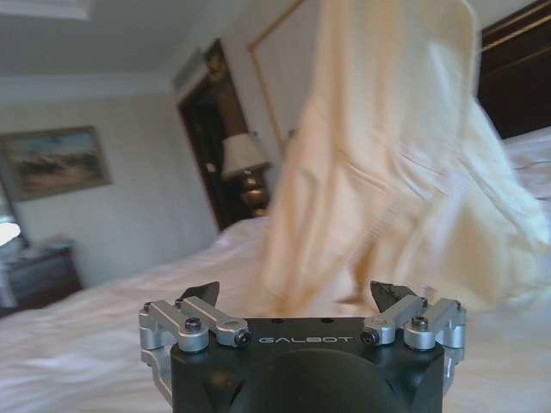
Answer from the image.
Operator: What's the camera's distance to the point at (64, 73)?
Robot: 3.26 m
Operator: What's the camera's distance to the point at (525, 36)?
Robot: 1.46 m
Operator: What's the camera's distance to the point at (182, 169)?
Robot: 3.97 m
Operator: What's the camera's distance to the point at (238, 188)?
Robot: 4.09 m
